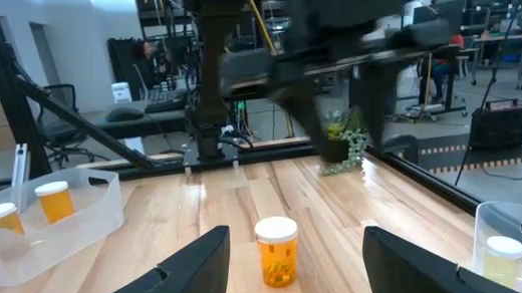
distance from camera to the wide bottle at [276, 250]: 34 cm
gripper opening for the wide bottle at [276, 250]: 4 cm
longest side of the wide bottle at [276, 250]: 8 cm
